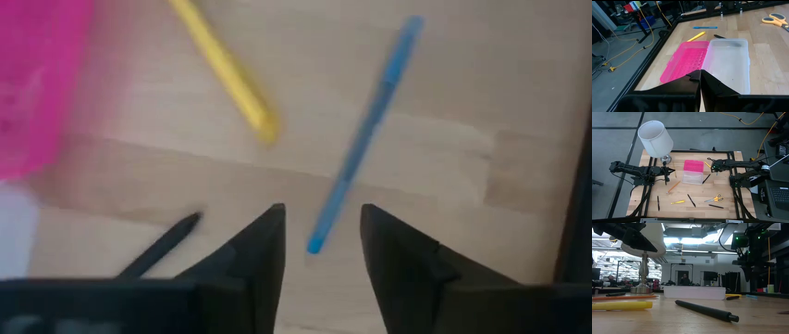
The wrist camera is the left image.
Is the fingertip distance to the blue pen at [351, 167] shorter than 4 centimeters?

No

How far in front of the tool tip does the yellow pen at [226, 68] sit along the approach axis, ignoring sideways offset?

9 centimeters

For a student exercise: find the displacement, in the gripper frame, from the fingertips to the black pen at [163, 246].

Left: 9 centimeters, down: 6 centimeters, forward: 6 centimeters

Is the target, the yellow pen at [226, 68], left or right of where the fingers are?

Left

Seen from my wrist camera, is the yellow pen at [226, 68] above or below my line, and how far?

Up: 5 centimeters

